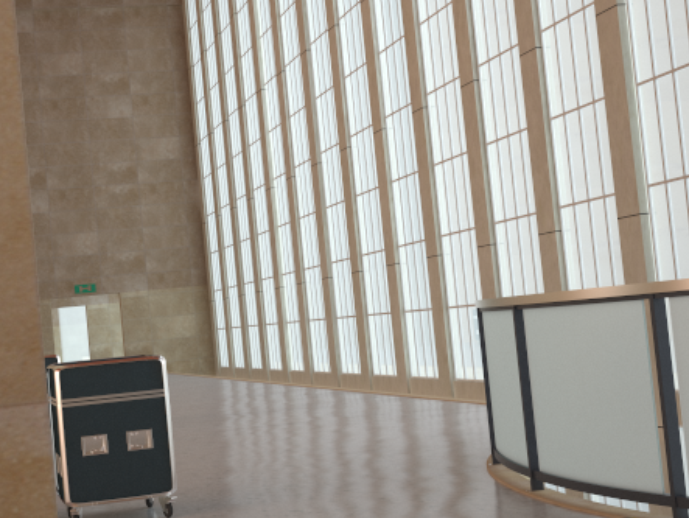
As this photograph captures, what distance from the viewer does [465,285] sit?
31031 millimetres

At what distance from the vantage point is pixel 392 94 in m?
34.9

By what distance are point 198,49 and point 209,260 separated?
9.29 m

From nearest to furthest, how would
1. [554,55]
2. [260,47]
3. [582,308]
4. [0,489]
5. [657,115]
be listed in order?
[0,489]
[582,308]
[657,115]
[554,55]
[260,47]

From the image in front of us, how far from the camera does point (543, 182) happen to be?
2627 centimetres

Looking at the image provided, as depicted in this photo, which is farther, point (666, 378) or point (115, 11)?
point (115, 11)

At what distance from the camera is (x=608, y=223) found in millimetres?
24164

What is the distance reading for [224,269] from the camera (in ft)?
189

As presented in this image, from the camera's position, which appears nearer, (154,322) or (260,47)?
(260,47)

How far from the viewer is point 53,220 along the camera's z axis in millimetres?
59889

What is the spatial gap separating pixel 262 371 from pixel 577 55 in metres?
29.5

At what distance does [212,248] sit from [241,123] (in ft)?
32.9

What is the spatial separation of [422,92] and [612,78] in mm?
9576

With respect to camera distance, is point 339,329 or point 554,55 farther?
point 339,329

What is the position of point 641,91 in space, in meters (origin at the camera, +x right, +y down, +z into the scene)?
(4.87, -2.76, 22.66)

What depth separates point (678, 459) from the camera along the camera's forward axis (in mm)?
10087

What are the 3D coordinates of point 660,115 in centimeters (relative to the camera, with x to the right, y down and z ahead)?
(505, -229, 2213)

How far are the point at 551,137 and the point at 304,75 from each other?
57.8 ft

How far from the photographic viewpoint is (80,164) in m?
60.3

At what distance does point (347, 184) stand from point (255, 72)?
1137 centimetres

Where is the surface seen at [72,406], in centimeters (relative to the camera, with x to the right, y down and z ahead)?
(-254, 137, 1278)

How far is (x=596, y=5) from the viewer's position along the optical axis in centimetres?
2360

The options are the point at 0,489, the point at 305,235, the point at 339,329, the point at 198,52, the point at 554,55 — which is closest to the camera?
the point at 0,489
